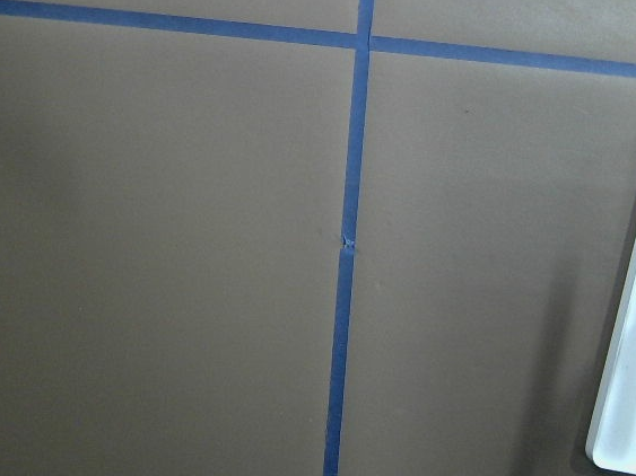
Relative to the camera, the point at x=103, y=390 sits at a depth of 33.5 centimetres.
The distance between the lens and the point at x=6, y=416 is 32.9 centimetres.
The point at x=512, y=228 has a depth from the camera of 36.2 centimetres.
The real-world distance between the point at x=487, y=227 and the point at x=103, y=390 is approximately 27.6 centimetres.
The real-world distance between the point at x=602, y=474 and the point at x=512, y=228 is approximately 18.8 centimetres.
